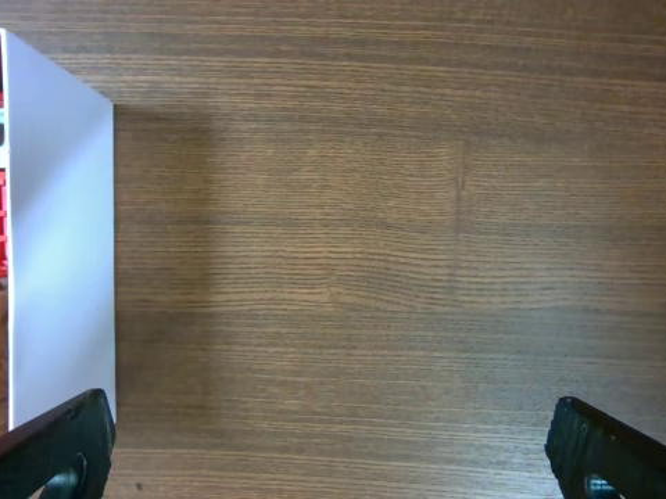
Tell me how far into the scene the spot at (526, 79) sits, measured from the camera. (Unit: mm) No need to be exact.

271 mm

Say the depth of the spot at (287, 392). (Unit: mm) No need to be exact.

269 mm

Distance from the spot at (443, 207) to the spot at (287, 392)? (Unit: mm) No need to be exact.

145 mm

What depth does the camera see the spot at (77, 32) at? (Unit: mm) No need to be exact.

265 mm

